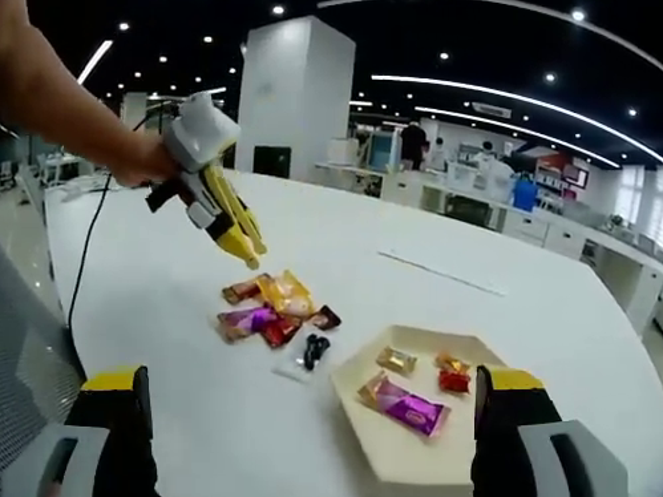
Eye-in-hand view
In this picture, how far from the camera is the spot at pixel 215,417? 19.6 centimeters
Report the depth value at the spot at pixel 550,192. 428.2 centimeters
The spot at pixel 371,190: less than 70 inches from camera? no
